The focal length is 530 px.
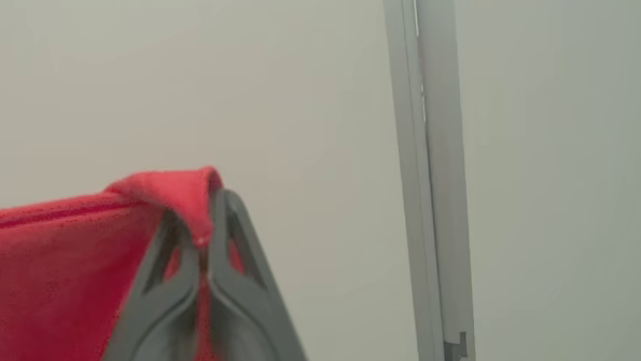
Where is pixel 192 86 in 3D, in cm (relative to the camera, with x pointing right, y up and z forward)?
(-12.1, 8.9, 49.5)

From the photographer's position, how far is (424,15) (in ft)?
1.635

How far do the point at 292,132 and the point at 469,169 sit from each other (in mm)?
166

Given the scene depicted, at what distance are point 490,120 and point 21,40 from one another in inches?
17.55

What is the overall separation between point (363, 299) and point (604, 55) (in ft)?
1.016

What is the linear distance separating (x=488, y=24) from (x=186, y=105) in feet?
0.907

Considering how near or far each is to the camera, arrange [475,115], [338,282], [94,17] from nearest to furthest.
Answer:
1. [94,17]
2. [475,115]
3. [338,282]

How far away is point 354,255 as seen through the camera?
564 mm

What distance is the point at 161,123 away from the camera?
50.5 cm

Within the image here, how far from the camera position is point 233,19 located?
0.482 meters

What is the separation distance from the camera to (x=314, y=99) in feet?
1.683

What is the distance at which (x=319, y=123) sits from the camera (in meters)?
0.520

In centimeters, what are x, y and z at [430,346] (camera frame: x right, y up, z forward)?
(10.8, -17.0, 59.1)

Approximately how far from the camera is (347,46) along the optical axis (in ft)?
1.647

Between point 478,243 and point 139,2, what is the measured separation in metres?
0.395

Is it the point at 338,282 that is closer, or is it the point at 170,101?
the point at 170,101

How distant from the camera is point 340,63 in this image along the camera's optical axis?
505mm

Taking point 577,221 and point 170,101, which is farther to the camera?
point 577,221

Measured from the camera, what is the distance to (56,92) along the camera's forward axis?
1.588 feet

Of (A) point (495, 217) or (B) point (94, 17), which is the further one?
(A) point (495, 217)

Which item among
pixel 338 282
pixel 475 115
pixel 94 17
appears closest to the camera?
pixel 94 17

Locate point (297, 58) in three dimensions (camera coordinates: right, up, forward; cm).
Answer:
(-2.2, 11.3, 50.0)

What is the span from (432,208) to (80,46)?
0.373 meters
